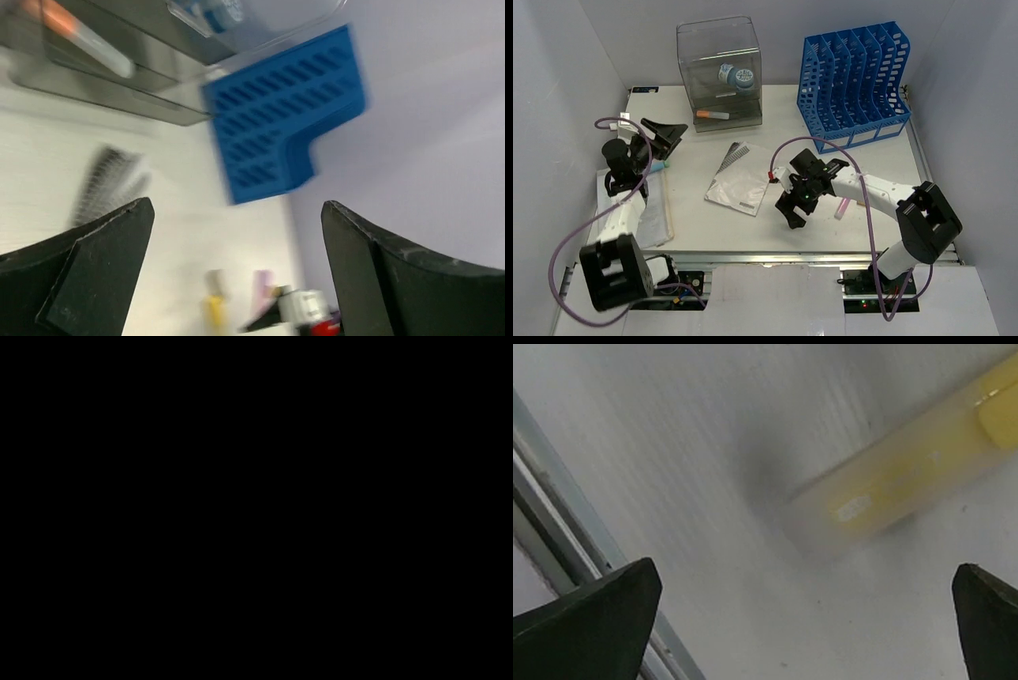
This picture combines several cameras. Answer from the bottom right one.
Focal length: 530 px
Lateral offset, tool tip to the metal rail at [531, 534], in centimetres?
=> 12.3 centimetres left to line up with the metal rail at [531, 534].
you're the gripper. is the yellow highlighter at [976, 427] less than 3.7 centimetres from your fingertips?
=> Nope
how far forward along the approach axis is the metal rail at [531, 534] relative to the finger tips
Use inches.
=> Still 2.2 inches.
